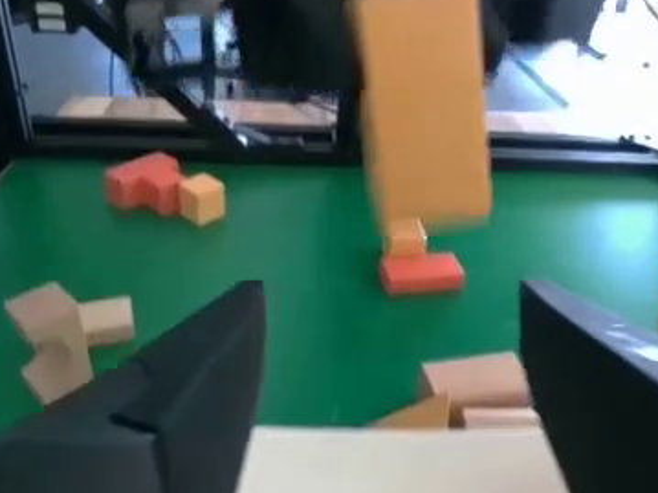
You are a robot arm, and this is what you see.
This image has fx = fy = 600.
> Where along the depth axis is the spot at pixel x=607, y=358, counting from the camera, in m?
0.077 m.
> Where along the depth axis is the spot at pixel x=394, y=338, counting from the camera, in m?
0.409 m.
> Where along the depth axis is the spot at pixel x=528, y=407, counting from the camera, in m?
0.341 m.
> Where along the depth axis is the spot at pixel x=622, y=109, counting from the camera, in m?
3.054 m.
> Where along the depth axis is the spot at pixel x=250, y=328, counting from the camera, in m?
0.091 m.
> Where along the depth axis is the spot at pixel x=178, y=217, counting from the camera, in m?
0.522 m.
